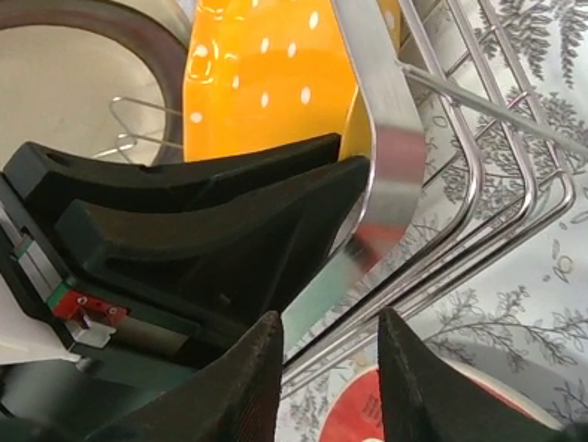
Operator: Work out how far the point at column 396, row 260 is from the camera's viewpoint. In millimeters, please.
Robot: About 287 millimeters.
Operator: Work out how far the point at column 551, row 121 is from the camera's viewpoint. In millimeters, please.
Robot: About 209 millimeters.
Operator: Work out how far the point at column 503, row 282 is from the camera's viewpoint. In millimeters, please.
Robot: About 230 millimeters.
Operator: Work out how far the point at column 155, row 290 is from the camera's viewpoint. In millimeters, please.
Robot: About 166 millimeters.
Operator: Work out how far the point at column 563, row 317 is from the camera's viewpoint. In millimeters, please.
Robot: About 207 millimeters.
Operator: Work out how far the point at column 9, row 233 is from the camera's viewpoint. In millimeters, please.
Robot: About 176 millimeters.
